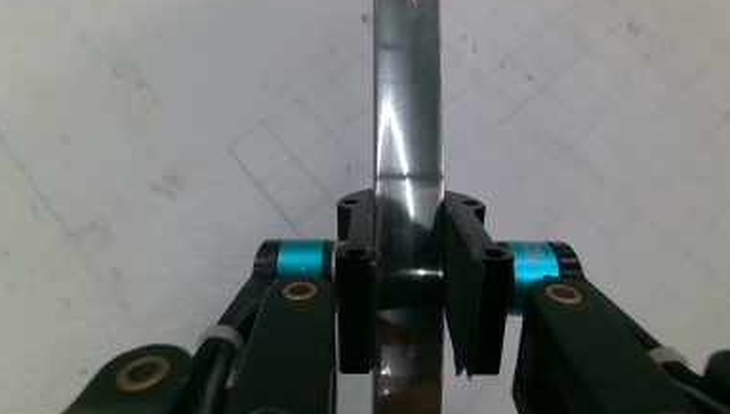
In this image, the depth of the rod at <406, 100> is roughly 0.099 m.
The difference in camera distance, the spot at <361, 140> minus the spot at <212, 351>, is 0.125 m.
From the lens, the spot at <103, 275> is about 0.160 m away.
Ranking the spot at <690, 334> and the spot at <452, 56> by depth, the farther comes out as the spot at <452, 56>.
The depth of the spot at <643, 138> is 0.197 m.
The spot at <147, 140> has a depth from the camera of 0.183 m.
